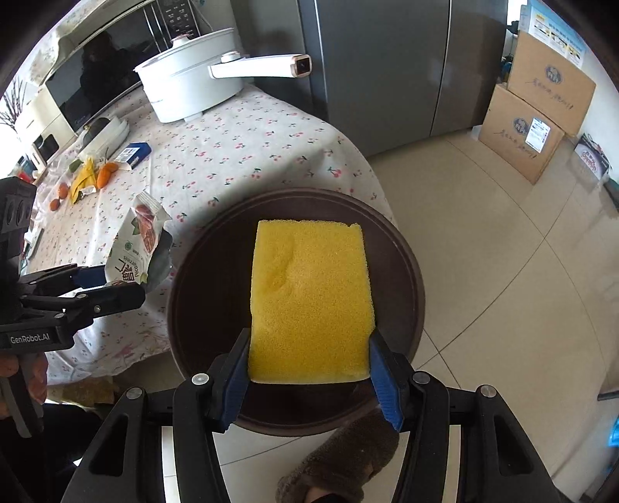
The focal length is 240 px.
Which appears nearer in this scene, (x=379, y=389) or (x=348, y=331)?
(x=379, y=389)

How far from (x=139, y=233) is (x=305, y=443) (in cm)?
46.0

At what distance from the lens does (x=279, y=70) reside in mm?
254

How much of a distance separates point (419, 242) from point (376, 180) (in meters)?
0.262

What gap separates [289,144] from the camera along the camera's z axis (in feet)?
0.882

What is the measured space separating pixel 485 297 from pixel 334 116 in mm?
560

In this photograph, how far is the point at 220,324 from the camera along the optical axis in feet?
0.977

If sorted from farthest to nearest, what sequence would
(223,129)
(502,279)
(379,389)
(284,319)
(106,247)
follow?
(502,279) > (223,129) > (106,247) > (284,319) > (379,389)

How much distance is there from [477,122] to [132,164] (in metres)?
1.247

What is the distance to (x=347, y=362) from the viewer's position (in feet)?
0.336

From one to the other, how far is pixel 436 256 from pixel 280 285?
521 mm

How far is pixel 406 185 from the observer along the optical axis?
0.623m

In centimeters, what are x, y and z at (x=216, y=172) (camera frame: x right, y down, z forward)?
(-11.8, -12.3, 26.1)

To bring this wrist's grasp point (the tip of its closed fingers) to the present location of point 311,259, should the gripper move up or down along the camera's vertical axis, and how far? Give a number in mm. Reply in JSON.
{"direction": "up", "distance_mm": 43}

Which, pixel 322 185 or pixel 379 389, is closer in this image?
pixel 379 389

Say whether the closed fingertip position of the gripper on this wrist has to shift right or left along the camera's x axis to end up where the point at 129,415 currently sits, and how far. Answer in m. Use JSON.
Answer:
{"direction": "left", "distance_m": 0.058}

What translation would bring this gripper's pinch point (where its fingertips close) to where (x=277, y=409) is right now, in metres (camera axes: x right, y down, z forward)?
(-0.033, 0.092, 0.065)

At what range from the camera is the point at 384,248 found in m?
0.249

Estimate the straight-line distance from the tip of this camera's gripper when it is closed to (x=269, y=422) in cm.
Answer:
10.7

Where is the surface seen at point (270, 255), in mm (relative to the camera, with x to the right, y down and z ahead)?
(-21, -9, 124)

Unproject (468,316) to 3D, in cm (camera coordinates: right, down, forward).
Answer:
(36.2, 10.2, 45.5)

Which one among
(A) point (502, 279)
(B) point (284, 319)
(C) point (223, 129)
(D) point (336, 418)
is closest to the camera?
(B) point (284, 319)

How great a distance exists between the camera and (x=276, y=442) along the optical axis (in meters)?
0.393

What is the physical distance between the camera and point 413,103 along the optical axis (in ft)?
1.678

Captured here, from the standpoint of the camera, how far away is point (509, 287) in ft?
1.524

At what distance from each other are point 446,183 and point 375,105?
32.8cm

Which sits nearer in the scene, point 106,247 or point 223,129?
point 106,247
